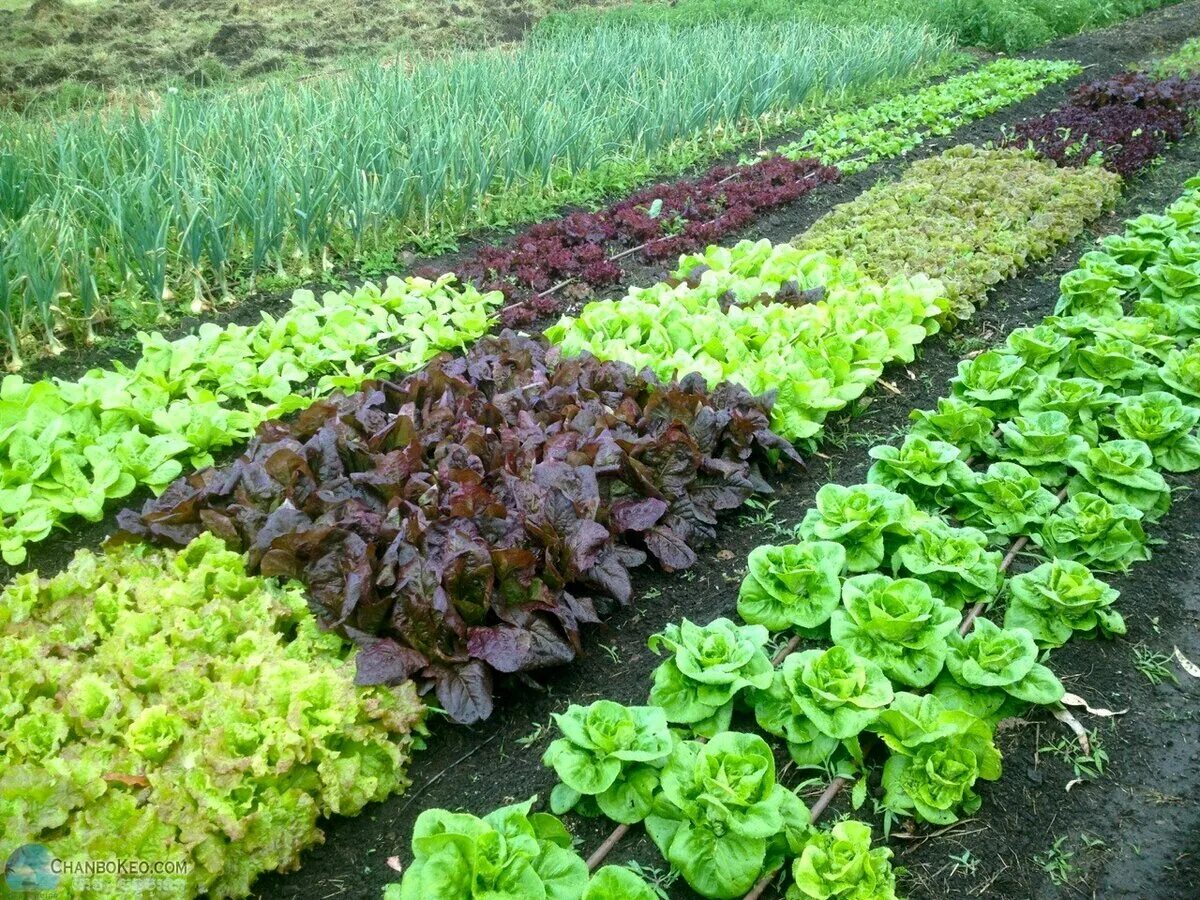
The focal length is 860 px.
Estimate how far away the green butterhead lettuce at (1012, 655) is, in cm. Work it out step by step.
Edges: (945, 659), (1064, 689)
Actual size ≈ 34.6 cm
Size in the image = √((1064 − 945)² + (689 − 659)²) = 123 px
Depth = focal length × actual size ÷ size in the image = 860 × 34.6 ÷ 123 = 241.9 cm
